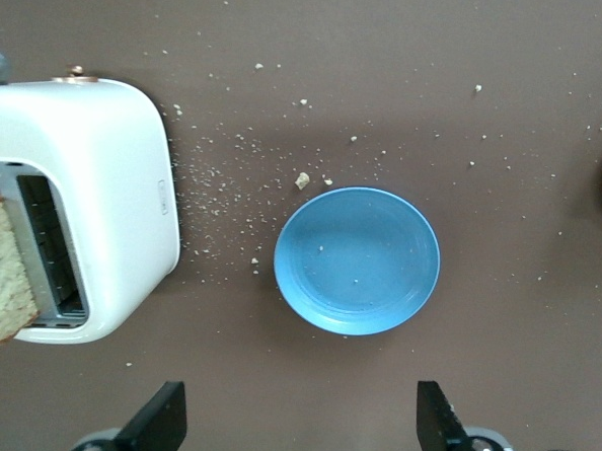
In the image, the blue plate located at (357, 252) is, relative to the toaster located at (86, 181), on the right.
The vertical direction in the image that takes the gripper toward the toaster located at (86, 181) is up.
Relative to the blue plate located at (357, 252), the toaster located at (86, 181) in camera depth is closer.
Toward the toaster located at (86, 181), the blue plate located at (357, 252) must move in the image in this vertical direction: up.
